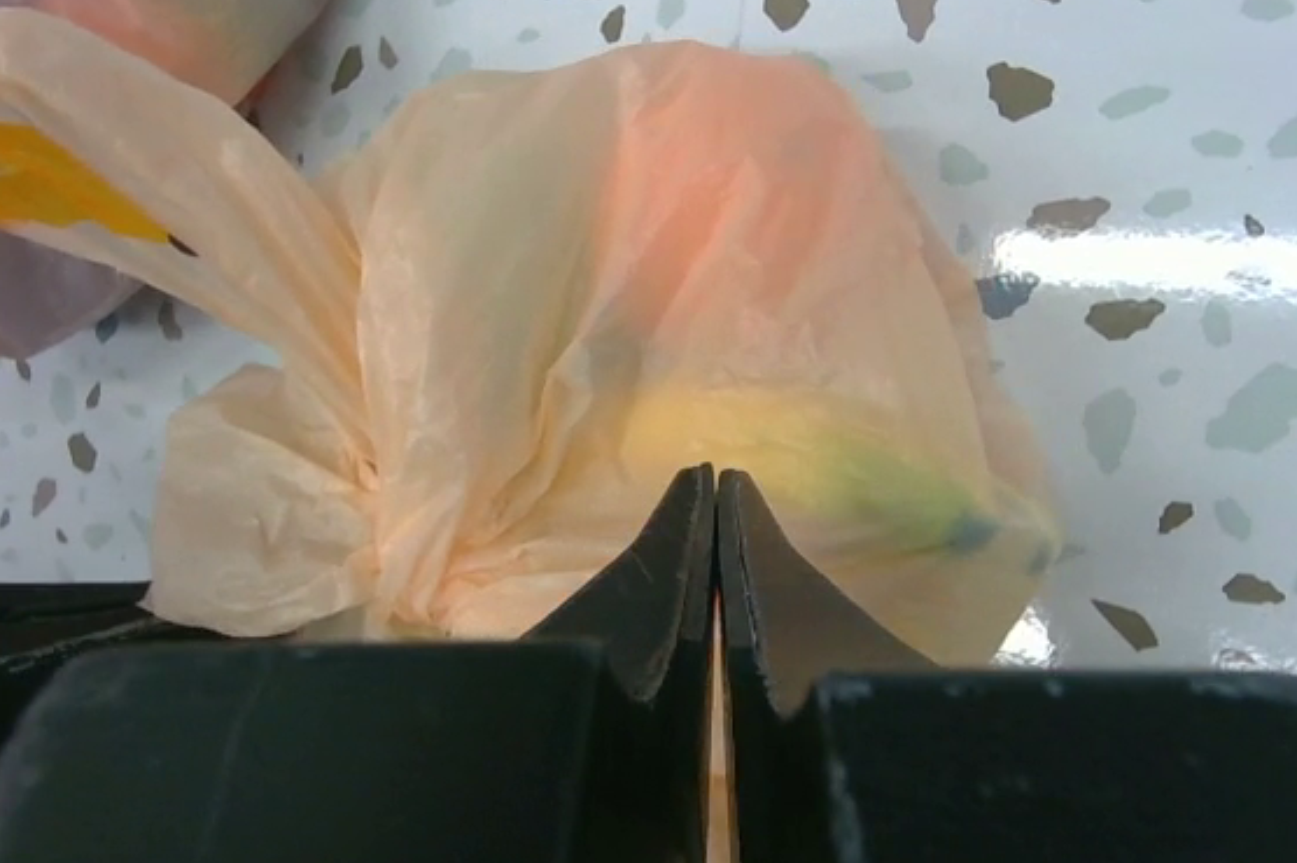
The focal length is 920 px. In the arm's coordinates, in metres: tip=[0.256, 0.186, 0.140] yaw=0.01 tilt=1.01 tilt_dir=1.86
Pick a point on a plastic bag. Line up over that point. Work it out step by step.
Plastic bag: pixel (596, 276)
Going straight down, the gripper lands at: (793, 485)
Gap right in the picture: about -0.047 m
Gap up in the picture: about 0.045 m
Picture right, in the arm's axes = (cos(yaw), sin(yaw)) = (cos(0.01), sin(0.01)) = (1.000, 0.010)
Picture up, in the arm's axes = (-sin(yaw), cos(yaw)) = (-0.010, 1.000)
Move = gap right * picture right + gap up * picture up = -0.047 * (1.000, 0.010) + 0.045 * (-0.010, 1.000) = (-0.047, 0.045) m
Goal = tip + move = (0.256, 0.186) + (-0.047, 0.045) = (0.209, 0.231) m
Length of the move = sqrt((-0.047)^2 + 0.045^2) = 0.065 m
Already lined up (within 0.02 m)? 0.065 >= 0.02, so no
